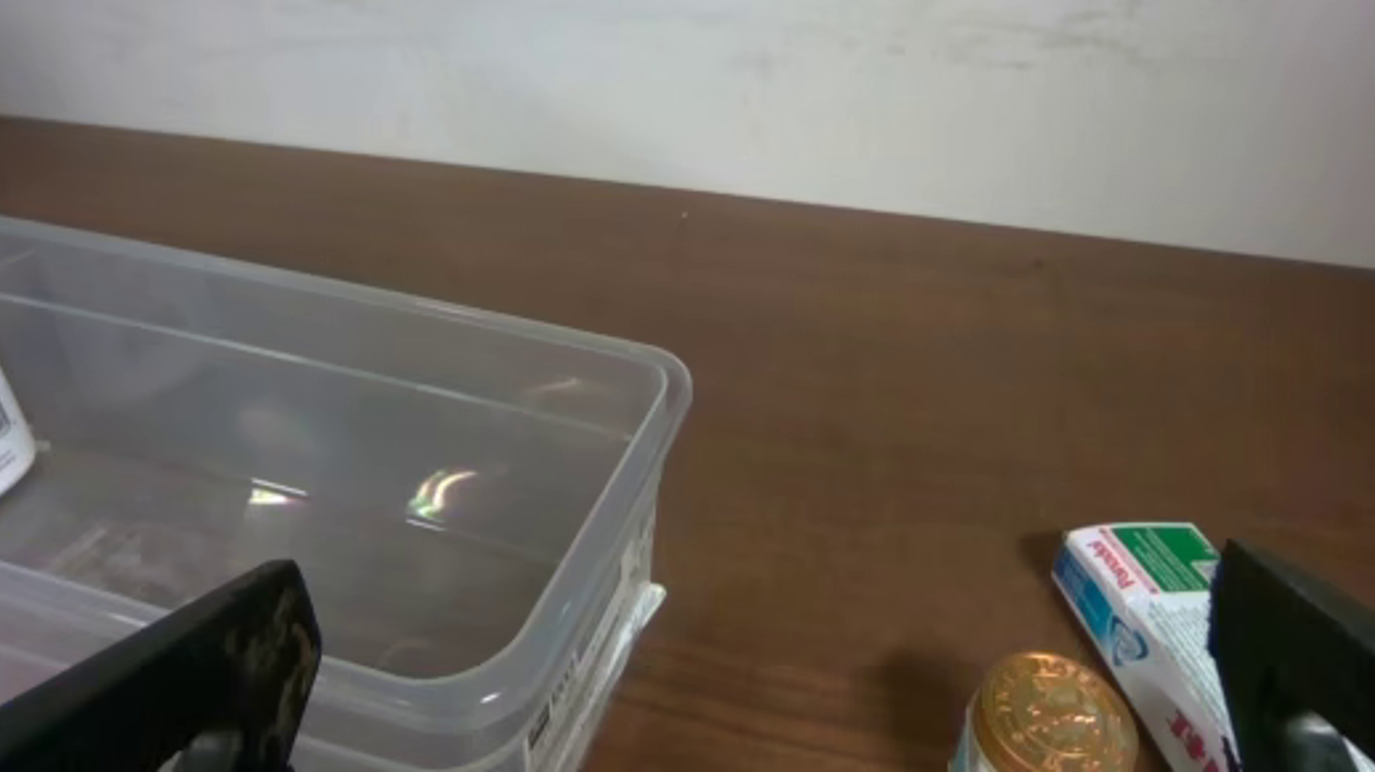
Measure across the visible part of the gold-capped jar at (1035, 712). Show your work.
True size: about 4.2 cm
Endpoints: (967, 712), (1129, 712)
Size in pixels = 1129 - 967 = 162 px
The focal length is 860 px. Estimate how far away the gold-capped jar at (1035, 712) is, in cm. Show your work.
Depth = focal length * true size / size in pixels = 860 * 4.2 / 162 = 22.3 cm
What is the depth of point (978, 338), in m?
0.48
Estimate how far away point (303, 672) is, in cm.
8.7
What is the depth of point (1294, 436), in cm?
42.4
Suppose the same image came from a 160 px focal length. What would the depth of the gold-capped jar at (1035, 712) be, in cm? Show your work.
Depth = focal length * true size / size in pixels = 160 * 4.2 / 162 = 4.1 cm
